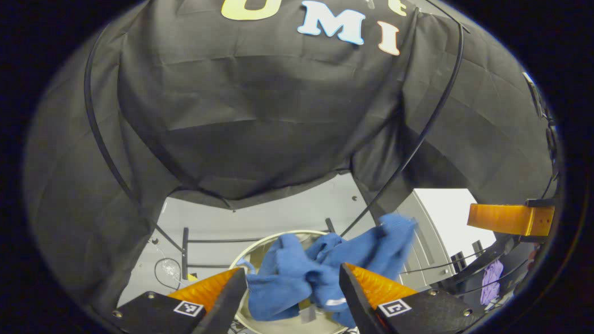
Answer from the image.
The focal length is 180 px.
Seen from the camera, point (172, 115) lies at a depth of 0.77 m.
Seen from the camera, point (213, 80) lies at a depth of 0.74 m.
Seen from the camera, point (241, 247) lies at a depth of 0.85 m.
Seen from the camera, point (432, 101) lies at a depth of 0.85 m.
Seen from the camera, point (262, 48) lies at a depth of 0.70 m.
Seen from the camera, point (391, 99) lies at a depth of 1.09 m.
